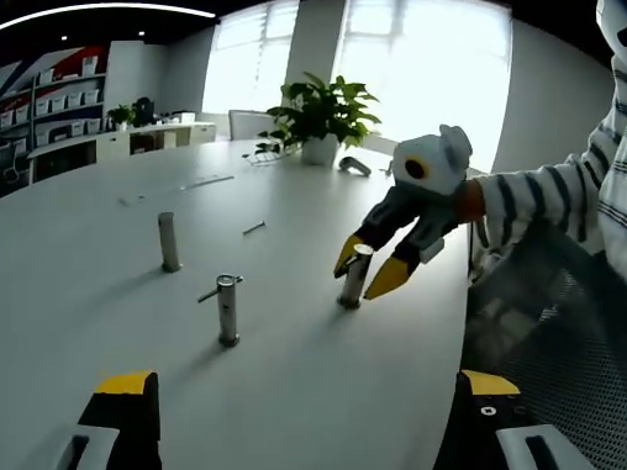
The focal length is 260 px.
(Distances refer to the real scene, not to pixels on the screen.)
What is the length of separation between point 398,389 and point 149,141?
13.264 feet

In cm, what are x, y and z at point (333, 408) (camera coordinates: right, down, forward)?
(1.6, 12.3, 15.6)

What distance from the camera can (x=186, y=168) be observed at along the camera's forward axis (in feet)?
2.228

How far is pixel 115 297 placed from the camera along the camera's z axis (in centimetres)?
20.5

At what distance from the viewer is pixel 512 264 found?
28.2cm

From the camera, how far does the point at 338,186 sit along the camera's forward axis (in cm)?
70.9

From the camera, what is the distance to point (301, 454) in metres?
0.121

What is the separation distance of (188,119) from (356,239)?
396.7 cm

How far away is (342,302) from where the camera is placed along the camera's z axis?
0.266 meters

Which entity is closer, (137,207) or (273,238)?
(273,238)

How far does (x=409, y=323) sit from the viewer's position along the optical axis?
254mm

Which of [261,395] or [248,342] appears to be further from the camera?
[248,342]

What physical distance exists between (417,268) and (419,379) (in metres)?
0.204

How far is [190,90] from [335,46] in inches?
111.92

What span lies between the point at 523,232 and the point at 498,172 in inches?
86.30

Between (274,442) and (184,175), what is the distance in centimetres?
63.9

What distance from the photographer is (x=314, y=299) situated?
0.267 m

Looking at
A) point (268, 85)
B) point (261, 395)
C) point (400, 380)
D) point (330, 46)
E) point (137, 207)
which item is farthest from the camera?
point (268, 85)

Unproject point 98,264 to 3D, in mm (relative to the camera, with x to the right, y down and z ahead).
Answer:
(-265, 28, 242)

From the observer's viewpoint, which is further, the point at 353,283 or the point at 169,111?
the point at 169,111

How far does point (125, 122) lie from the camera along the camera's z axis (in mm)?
2342

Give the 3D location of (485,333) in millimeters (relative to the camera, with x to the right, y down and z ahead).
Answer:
(215, 115, 256)

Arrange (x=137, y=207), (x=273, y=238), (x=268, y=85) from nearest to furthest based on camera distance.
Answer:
(x=273, y=238) < (x=137, y=207) < (x=268, y=85)
